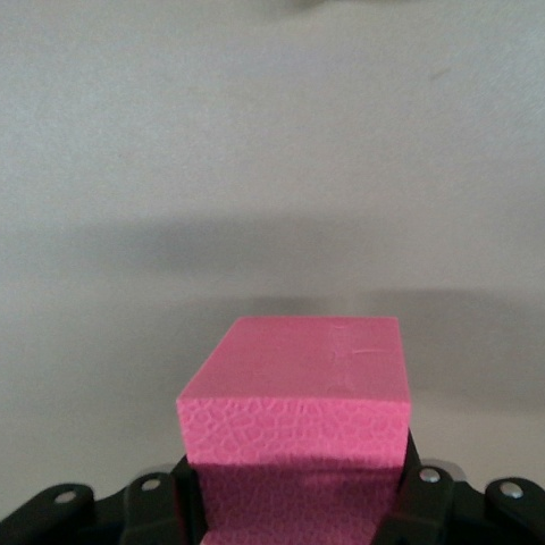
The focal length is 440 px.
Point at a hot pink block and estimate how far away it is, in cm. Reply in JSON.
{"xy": [295, 411], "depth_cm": 11.9}
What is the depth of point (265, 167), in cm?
23.4
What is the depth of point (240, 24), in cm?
21.8
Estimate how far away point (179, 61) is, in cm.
22.6
